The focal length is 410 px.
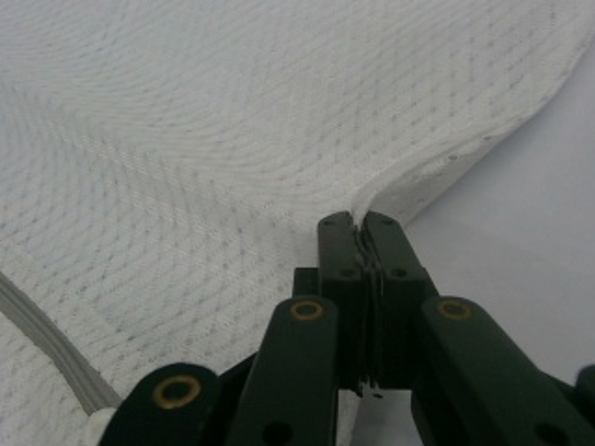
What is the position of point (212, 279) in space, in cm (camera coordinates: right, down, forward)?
(-2.6, 1.8, 12.7)

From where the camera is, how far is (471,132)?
123 mm

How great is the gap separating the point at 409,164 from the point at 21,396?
0.433ft

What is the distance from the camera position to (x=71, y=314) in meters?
0.135

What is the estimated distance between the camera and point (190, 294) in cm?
12.6

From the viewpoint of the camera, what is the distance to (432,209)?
124 millimetres

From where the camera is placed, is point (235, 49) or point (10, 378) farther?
point (235, 49)

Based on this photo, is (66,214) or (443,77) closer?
(443,77)

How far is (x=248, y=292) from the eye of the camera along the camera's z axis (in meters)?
0.121

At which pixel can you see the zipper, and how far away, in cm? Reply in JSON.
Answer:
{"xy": [2, 303], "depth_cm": 14.5}

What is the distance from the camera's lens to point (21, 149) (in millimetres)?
182

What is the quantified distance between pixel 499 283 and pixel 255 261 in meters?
0.077

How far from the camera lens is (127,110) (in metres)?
0.177

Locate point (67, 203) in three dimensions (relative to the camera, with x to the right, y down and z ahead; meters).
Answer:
(-0.092, -0.008, 0.167)

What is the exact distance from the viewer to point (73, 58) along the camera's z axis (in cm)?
19.7

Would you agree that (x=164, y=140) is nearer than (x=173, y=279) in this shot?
No

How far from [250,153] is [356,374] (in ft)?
0.329

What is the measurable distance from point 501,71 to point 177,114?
12.6 centimetres
